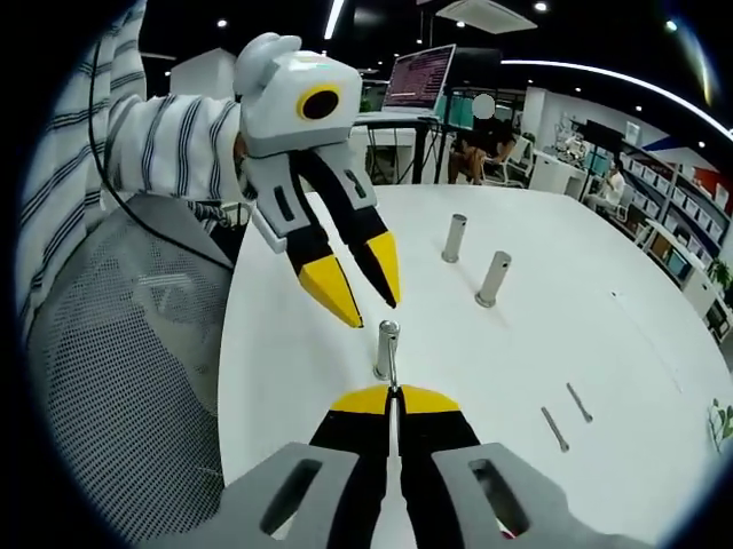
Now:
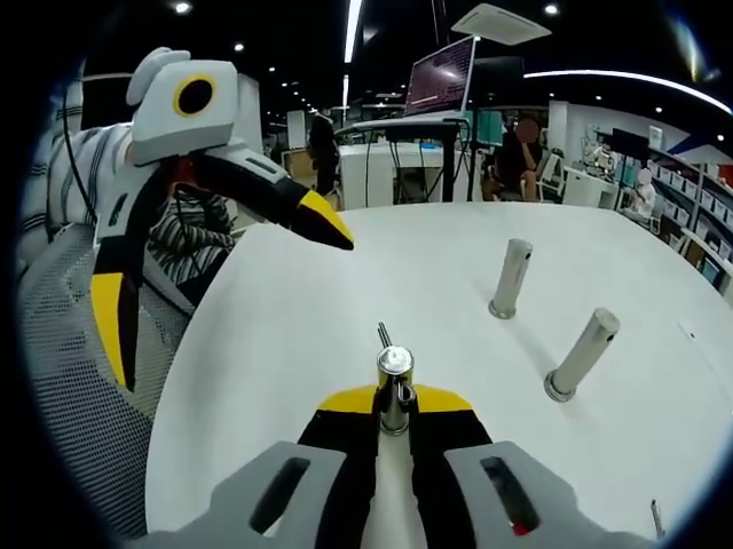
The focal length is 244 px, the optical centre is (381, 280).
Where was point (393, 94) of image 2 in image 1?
[369, 70]
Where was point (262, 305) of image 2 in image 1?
hidden
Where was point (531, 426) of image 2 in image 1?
[466, 316]
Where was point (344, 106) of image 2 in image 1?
hidden
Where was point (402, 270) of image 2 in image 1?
hidden
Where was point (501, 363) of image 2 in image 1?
[447, 284]
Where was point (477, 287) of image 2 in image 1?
[433, 243]
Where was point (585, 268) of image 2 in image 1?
[519, 237]
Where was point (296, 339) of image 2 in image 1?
hidden
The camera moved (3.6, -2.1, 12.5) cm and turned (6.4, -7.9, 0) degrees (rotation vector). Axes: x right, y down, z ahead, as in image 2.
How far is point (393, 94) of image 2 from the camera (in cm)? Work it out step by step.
Match in image 1: (369, 70)
Lens distortion: too large to triangulate
Estimated depth ≈ 431.0 cm
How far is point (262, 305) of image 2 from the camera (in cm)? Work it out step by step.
Match in image 1: hidden, so can't triangulate
Estimated depth ≈ 20.9 cm
